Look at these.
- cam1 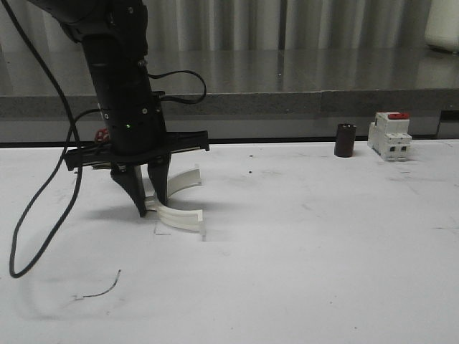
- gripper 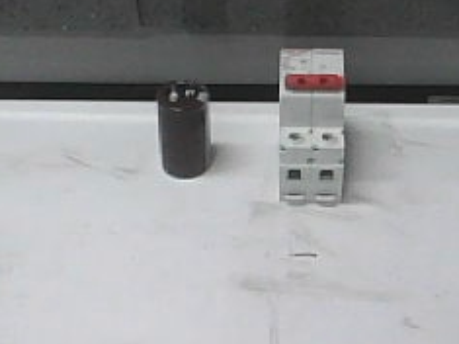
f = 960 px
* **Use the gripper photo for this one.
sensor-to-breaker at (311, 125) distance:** 20.9 inches
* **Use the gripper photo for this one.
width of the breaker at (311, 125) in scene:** 1.4 inches
